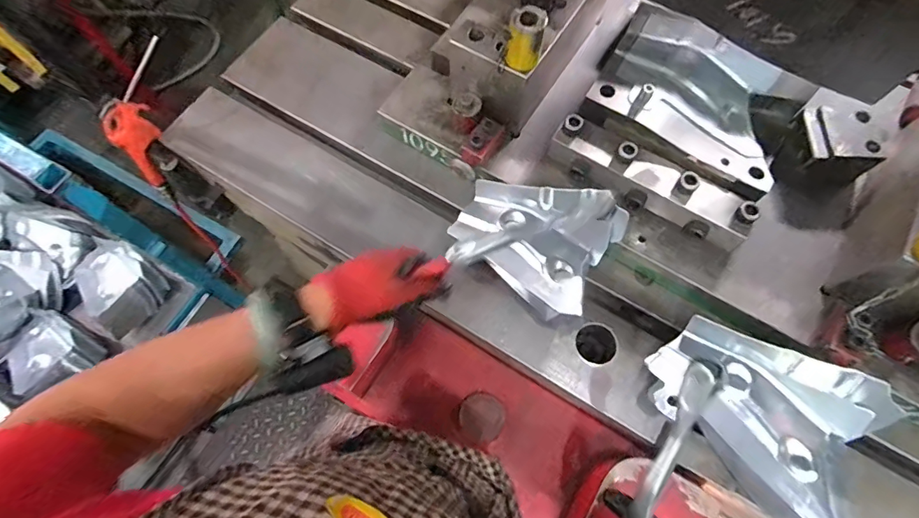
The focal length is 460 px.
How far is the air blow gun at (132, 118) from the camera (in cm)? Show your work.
Opposite edges: (155, 35), (166, 195)
Actual span: about 23.3 cm
Apparent span = sqrt((166 - 155)^2 + (195 - 35)^2) = 160 px
Depth = focal length * actual span / apparent span = 460 * 23.3 / 160 = 67.0 cm
